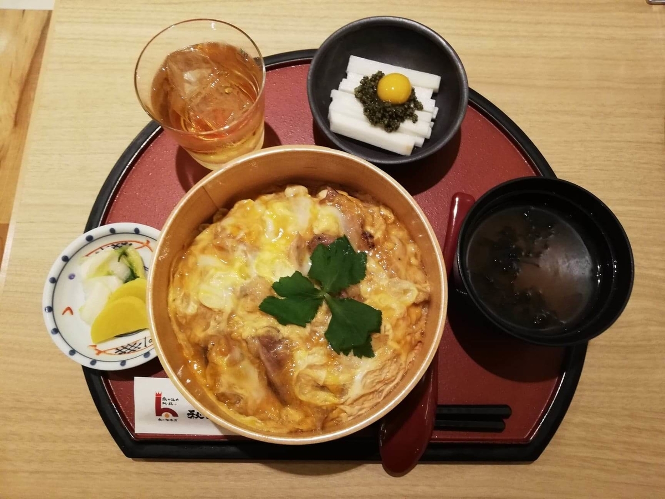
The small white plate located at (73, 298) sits 33 cm from the camera.
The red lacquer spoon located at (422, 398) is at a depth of 31 cm.
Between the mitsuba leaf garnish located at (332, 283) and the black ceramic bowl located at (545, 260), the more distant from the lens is the black ceramic bowl.
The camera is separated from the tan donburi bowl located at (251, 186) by 32 cm.
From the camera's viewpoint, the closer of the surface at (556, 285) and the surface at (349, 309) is the surface at (349, 309).
